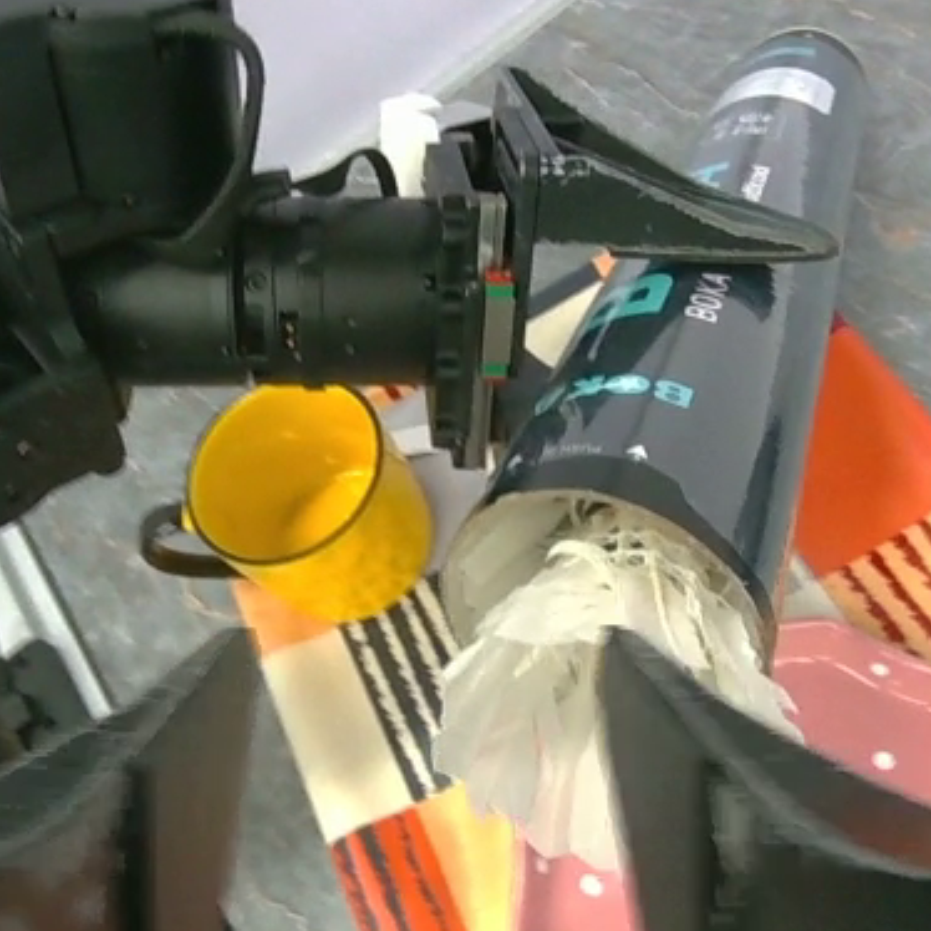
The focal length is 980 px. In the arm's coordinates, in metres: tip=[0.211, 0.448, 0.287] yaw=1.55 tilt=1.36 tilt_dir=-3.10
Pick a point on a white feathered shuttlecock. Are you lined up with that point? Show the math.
White feathered shuttlecock: at (541, 665)
Where the gripper would land, going straight down: (626, 875)
Error right in the picture ≈ 0.007 m, after correcting for the viewing angle (in raw pixels, the point is left of the landing spot)
Error up in the picture ≈ 0.016 m
Picture right, in the arm's axes = (cos(yaw), sin(yaw)) = (cos(1.55), sin(1.55)) = (0.021, 1.000)
Picture up, in the arm's axes = (-sin(yaw), cos(yaw)) = (-1.000, 0.021)
Move = error right × picture right + error up × picture up = 0.007 × (0.021, 1.000) + 0.016 × (-1.000, 0.021) = (-0.016, 0.007) m
New position = tip + move = (0.211, 0.448) + (-0.016, 0.007) = (0.195, 0.455) m
Length of the move = √((-0.016)² + 0.007²) = 0.017 m
Lined up (within 0.02 m)? 0.017 < 0.02, so yes
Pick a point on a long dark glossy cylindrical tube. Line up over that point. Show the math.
Long dark glossy cylindrical tube: at (708, 342)
Where the gripper would land, going straight down: (626, 875)
Error right in the picture ≈ 0.050 m
Error up in the picture ≈ 0.089 m
Picture right, in the arm's axes = (cos(yaw), sin(yaw)) = (cos(1.55), sin(1.55)) = (0.021, 1.000)
Picture up, in the arm's axes = (-sin(yaw), cos(yaw)) = (-1.000, 0.021)
Move = error right × picture right + error up × picture up = 0.050 × (0.021, 1.000) + 0.089 × (-1.000, 0.021) = (-0.088, 0.052) m
New position = tip + move = (0.211, 0.448) + (-0.088, 0.052) = (0.123, 0.500) m
Length of the move = √((-0.088)² + 0.052²) = 0.102 m
Lined up already (within 0.02 m)? 0.102 ≥ 0.02, so no
